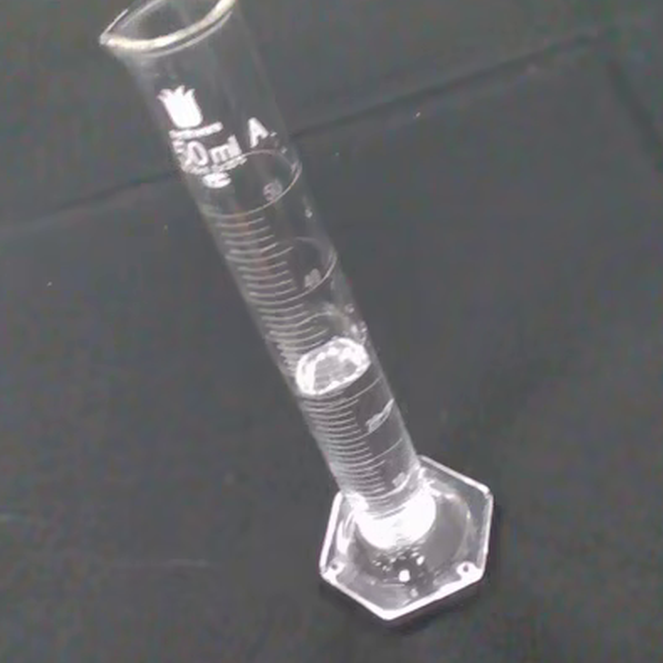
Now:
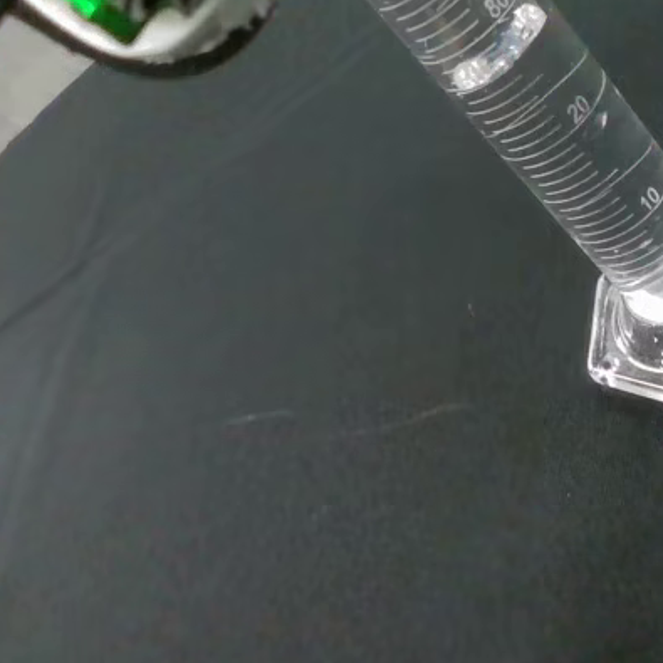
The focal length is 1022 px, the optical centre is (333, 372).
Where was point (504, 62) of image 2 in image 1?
[336, 385]
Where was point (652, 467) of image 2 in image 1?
[352, 657]
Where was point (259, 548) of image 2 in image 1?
[3, 648]
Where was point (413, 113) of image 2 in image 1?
[197, 275]
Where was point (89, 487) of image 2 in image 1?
out of view
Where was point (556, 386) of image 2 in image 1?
[290, 570]
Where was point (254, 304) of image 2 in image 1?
[18, 404]
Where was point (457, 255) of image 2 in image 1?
[222, 427]
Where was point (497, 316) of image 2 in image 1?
[250, 494]
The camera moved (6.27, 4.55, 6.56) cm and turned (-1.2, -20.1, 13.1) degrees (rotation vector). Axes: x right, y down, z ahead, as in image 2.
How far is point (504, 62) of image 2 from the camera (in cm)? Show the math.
Same point in image 1: (336, 385)
Lens distortion: small
Corrected for the turn = (336, 385) rotated by (1.2, 20.1, -13.1) degrees = (708, 320)
Shift in y = 320 - 62 = 258 px
Pixels from centre = 320 - 372 = -52 px
Depth = (focal length * move down - pixels from centre * move ahead) / shift = (1022 * 4.55 - (-52) * 6.56) / 258 = (4650.1 - (-341.12)) / 258 = 4991.22 / 258 = 19.3 cm
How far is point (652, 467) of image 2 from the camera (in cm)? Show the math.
Same point in image 1: (352, 657)
Lens distortion: small
Corrected for the turn = (352, 657) rotated by (1.2, 20.1, -13.1) degrees = (794, 601)
Shift in x = 794 - 652 = 142 px
Pixels from centre = 794 - 333 = 461 px
Depth = (focal length * move right - pixels from centre * move ahead) / shift = (1022 * 6.27 - 461 * 6.56) / 142 = (6407.94 - 3024.16) / 142 = 3383.78 / 142 = 23.8 cm
